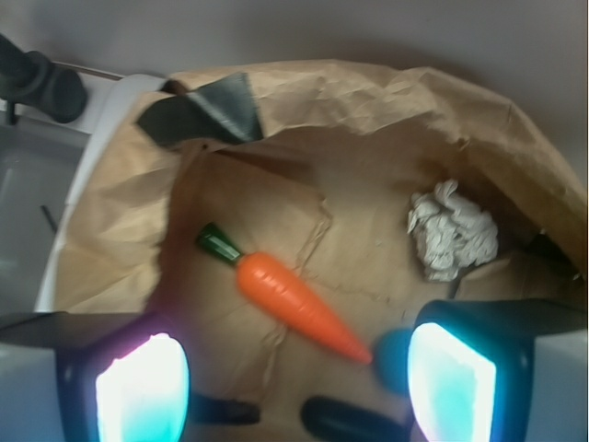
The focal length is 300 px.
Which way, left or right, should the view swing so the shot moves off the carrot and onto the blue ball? right
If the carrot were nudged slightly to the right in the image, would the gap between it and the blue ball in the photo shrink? yes
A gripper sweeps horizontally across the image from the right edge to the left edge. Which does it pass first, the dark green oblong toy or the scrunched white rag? the scrunched white rag
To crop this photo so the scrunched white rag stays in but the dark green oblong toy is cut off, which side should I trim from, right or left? left
